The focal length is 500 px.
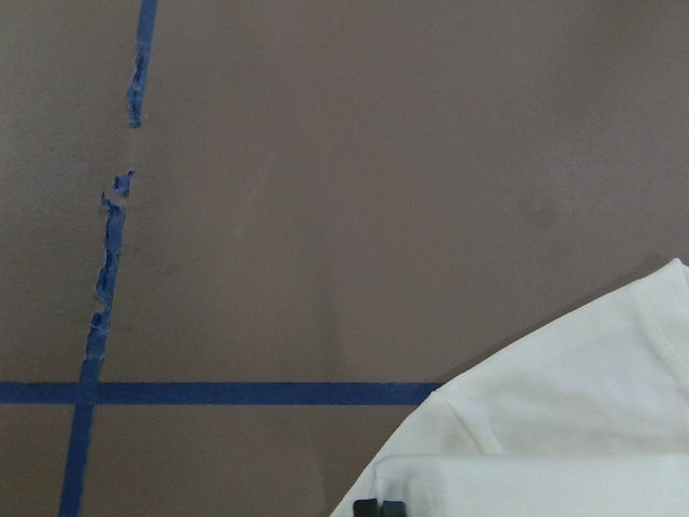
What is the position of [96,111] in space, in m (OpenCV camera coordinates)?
(-0.141, -0.085, 0.283)

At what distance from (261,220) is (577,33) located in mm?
212

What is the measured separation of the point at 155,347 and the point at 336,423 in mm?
94

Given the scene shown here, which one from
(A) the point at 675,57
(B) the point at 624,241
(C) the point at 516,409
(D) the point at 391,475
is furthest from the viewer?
(A) the point at 675,57

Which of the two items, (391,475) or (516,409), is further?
(516,409)

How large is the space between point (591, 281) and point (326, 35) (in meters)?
0.200

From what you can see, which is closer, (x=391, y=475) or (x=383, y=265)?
(x=391, y=475)

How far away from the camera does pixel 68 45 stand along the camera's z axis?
0.979ft

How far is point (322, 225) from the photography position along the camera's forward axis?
0.257 meters

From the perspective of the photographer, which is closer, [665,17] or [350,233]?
[350,233]

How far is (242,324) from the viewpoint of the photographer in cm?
24.2

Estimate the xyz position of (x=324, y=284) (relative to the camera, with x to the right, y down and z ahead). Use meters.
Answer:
(-0.010, 0.012, 0.247)

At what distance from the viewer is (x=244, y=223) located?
0.259 m

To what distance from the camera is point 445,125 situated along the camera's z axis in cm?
27.3

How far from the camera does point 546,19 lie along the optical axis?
0.964 ft

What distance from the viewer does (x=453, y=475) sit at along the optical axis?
20.3cm

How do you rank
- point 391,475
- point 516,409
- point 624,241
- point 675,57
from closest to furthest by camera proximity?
point 391,475
point 516,409
point 624,241
point 675,57

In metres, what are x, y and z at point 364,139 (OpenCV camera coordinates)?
(0.010, -0.066, 0.272)

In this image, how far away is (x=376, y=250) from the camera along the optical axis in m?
0.252

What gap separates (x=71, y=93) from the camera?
288mm

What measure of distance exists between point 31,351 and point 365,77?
225mm

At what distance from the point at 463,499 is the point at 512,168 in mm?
162

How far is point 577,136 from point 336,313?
0.160m
